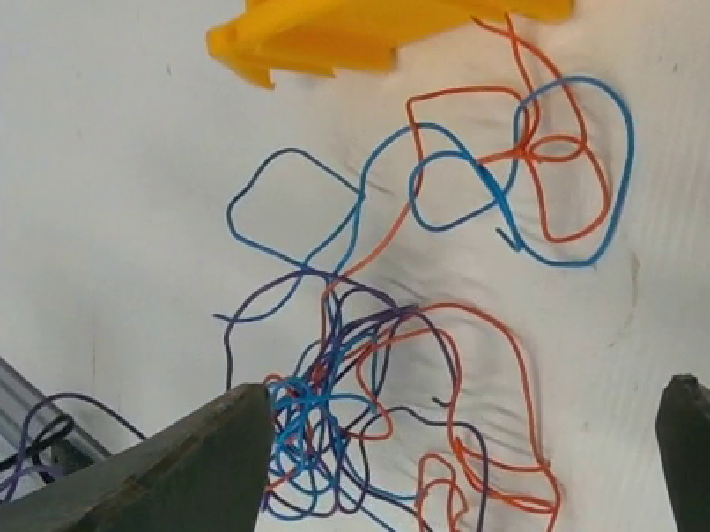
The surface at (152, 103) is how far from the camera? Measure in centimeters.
roughly 49.2 cm
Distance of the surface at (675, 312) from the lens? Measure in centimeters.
roughly 24.1 cm
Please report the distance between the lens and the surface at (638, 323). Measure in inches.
roughly 9.9 in
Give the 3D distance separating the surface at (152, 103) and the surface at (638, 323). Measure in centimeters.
roughly 34.6 cm
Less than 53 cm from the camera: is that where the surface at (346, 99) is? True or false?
true
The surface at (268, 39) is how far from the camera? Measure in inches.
roughly 10.8 in
